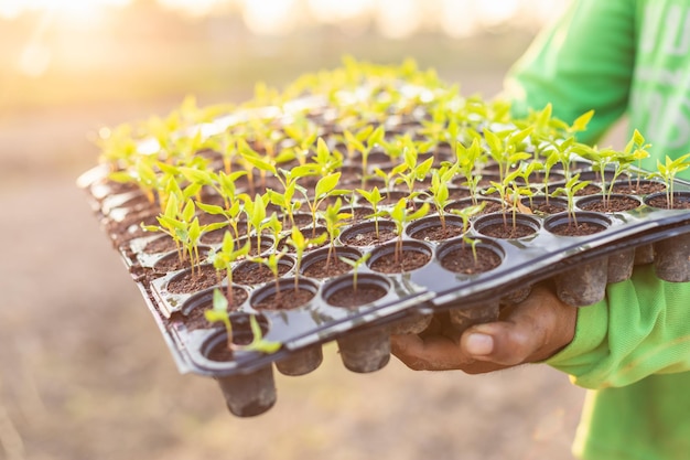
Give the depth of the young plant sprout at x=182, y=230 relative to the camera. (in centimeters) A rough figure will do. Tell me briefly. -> 68 centimeters from the camera.
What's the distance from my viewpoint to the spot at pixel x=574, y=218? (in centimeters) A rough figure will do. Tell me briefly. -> Maybe 69 centimeters.
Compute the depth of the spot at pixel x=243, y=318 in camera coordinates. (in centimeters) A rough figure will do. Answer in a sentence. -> I'd say 63 centimeters.
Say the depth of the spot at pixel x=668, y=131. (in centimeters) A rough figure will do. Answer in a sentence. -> The camera is 85 centimeters from the spot at pixel x=668, y=131.
